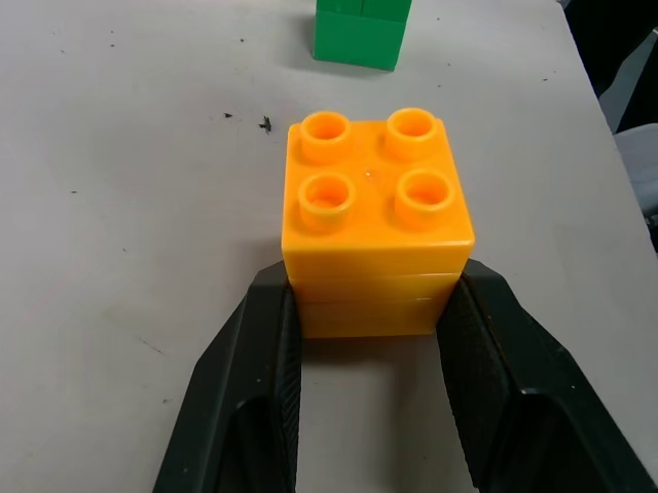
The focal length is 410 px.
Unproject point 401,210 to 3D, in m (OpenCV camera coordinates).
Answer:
(0.013, -0.007, 0.072)

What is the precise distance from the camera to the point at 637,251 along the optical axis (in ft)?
0.40

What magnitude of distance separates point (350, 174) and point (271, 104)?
0.08m

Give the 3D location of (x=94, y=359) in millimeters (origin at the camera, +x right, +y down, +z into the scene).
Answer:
(-55, 26, 94)

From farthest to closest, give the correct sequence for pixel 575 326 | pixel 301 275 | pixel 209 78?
pixel 209 78
pixel 575 326
pixel 301 275

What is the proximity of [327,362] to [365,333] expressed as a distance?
12mm

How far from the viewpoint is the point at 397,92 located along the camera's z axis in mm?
156

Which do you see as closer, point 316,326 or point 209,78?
point 316,326

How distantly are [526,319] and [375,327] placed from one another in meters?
0.04

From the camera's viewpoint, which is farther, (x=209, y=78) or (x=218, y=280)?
(x=209, y=78)

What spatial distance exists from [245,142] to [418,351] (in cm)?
8.8

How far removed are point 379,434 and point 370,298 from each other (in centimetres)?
3.0

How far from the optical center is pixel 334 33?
0.14 metres

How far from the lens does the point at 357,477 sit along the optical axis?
8.3 centimetres

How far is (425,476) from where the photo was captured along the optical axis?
0.08 meters

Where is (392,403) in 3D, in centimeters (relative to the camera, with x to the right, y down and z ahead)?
(1.4, 3.4, 8.8)

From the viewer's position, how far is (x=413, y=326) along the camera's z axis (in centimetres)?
9.4

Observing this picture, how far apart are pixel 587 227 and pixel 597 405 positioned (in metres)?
0.08

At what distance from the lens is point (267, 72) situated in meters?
0.16

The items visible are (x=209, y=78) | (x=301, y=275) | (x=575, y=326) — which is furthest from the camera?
(x=209, y=78)

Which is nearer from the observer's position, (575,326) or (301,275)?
(301,275)

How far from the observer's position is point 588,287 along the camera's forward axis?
0.11m

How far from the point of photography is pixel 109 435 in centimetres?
8.6
